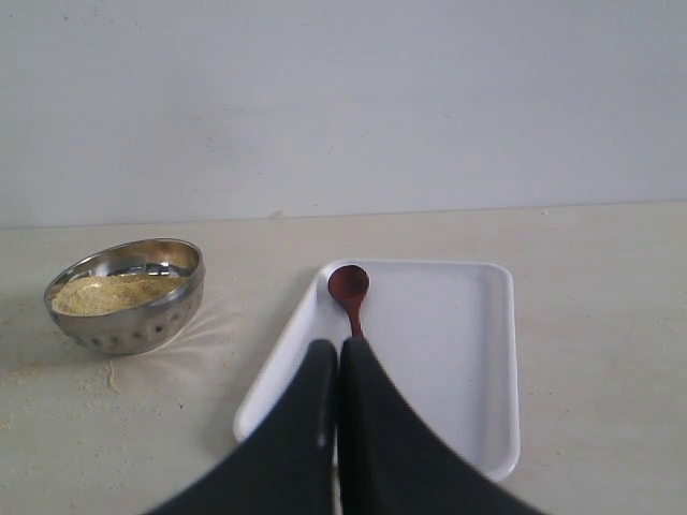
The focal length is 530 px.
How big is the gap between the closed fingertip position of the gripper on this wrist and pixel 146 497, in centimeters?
29.9

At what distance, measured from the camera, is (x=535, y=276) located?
1.748ft

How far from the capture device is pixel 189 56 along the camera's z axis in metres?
0.64

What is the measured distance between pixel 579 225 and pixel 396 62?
0.28m

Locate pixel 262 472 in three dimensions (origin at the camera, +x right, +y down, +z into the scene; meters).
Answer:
(-0.010, 0.030, 0.068)

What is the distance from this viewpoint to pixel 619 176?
63.2cm

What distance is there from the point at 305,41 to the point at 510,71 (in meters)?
0.23

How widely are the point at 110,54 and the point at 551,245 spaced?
0.57m

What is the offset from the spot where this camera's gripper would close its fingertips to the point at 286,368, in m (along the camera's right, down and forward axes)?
(-0.046, 0.080, 0.324)

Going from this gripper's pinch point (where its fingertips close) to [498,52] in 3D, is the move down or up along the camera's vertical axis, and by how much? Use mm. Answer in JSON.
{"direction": "up", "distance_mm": 232}

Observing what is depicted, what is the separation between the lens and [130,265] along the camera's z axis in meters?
0.54

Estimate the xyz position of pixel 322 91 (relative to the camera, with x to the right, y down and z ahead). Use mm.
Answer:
(-22, -173, 638)

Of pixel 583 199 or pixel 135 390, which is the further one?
pixel 583 199

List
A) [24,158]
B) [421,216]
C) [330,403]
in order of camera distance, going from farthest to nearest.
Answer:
[24,158] → [421,216] → [330,403]

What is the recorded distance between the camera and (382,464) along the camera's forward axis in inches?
2.77

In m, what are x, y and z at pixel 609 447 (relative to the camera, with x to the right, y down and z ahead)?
(0.172, 0.137, 0.344)

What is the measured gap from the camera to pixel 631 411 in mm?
369

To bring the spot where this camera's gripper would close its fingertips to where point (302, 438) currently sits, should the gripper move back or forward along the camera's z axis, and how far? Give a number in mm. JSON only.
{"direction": "back", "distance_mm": 43}

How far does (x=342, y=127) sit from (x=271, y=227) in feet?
0.55

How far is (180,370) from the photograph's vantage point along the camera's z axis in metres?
0.46

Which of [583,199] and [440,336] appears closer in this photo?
[440,336]

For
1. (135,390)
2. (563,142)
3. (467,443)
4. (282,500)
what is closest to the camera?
(282,500)

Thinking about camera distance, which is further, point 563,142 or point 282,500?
point 563,142

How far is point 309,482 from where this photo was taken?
66 millimetres

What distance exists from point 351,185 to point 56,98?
0.40 meters

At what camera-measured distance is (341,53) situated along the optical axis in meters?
0.61

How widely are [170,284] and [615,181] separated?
0.52 m
